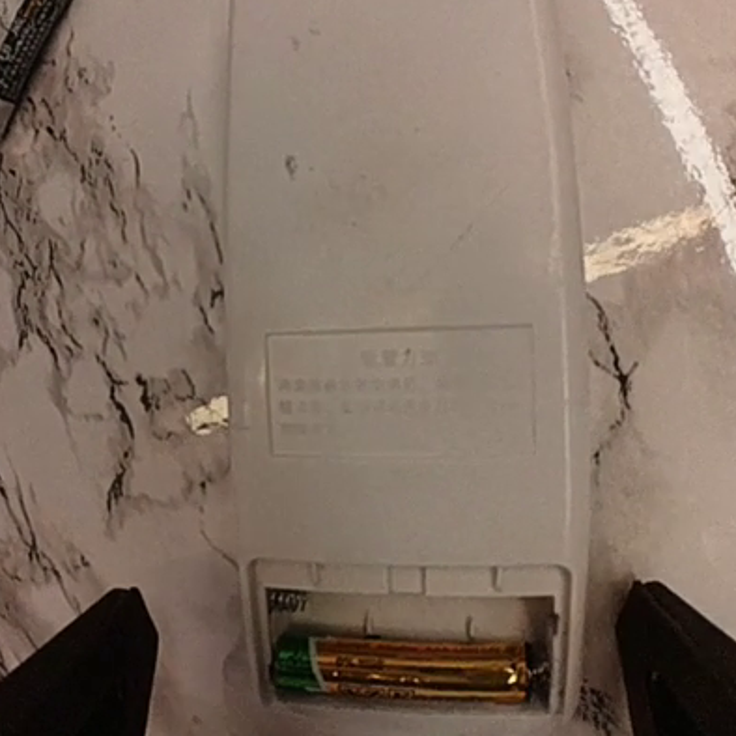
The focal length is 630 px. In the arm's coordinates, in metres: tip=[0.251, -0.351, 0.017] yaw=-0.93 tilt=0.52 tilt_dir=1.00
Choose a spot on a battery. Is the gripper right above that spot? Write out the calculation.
Battery: pixel (361, 669)
Spot straight below the gripper: (386, 629)
Gap right in the image ≈ -0.003 m
Gap up in the image ≈ -0.006 m
Image right, in the arm's axes = (cos(yaw), sin(yaw)) = (cos(-0.93), sin(-0.93)) = (0.598, -0.802)
Image up, in the arm's axes = (-sin(yaw), cos(yaw)) = (0.802, 0.598)
Move = gap right · image right + gap up · image up = -0.003 · (0.598, -0.802) + (-0.006) · (0.802, 0.598) = (-0.007, -0.001) m
Target = tip + move = (0.251, -0.351) + (-0.007, -0.001) = (0.244, -0.352) m
Distance to move = √((-0.007)² + (-0.001)²) = 0.007 m
Lined up (within 0.02 m)? 0.007 < 0.02, so yes
